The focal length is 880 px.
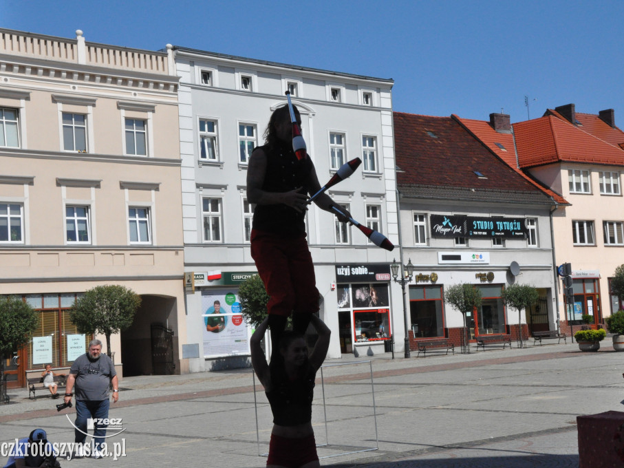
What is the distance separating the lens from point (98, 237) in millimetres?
30705

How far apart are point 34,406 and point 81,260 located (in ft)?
27.5

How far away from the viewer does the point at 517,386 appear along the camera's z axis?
739 inches

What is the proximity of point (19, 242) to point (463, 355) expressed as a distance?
1742 cm

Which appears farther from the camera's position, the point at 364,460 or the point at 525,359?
the point at 525,359

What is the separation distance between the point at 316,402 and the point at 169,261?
2167cm

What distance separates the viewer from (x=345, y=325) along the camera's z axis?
3786cm

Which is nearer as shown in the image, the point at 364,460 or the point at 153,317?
the point at 364,460

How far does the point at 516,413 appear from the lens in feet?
45.1

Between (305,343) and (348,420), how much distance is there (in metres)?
9.54

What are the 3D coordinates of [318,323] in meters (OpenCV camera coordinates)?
(0.04, 0.53, 5.17)

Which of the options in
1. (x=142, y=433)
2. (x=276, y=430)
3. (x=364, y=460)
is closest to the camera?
(x=276, y=430)

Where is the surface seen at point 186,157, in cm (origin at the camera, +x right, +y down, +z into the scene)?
(-478, -288, 3348)

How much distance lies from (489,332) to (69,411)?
89.8 feet

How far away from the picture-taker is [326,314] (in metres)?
37.0

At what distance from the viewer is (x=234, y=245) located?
34.5m

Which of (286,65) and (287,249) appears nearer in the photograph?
(287,249)

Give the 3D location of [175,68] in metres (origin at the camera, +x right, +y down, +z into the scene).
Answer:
(-5.23, -6.32, 33.70)

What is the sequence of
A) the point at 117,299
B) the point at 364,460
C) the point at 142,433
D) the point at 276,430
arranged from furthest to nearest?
1. the point at 117,299
2. the point at 142,433
3. the point at 364,460
4. the point at 276,430

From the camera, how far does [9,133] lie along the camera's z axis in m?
29.4

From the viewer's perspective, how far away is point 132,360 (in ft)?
113

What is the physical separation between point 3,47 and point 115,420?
1772cm

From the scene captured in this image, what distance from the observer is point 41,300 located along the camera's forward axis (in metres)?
29.2
